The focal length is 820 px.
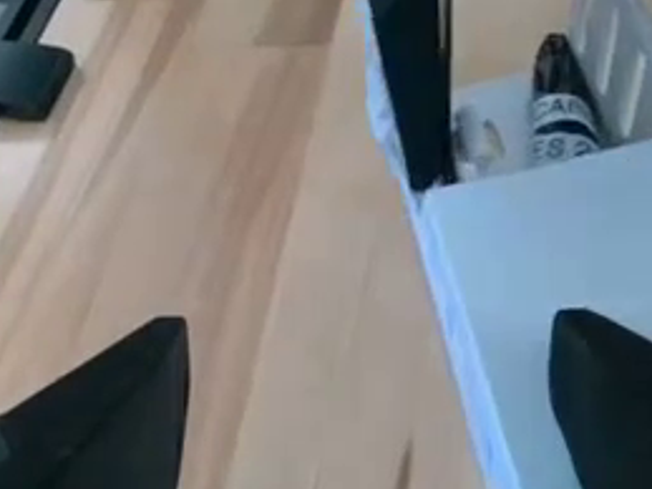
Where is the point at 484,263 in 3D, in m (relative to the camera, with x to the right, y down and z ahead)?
(0.022, 0.003, 0.116)

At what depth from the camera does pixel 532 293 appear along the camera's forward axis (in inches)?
4.43

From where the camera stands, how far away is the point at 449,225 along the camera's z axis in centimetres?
12.1

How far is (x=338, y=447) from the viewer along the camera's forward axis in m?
0.155

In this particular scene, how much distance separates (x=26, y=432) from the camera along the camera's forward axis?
0.240 feet

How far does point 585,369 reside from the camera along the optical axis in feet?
0.324

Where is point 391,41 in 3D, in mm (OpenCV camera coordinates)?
(11, -34, 138)

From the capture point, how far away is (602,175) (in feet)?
0.397

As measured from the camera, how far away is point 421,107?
14.5 centimetres

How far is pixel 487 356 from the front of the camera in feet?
0.354

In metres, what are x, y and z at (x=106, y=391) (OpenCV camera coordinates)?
(-0.022, 0.015, 0.081)

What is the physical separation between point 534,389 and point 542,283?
0.052 feet

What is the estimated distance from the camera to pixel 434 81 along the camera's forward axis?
0.142 metres
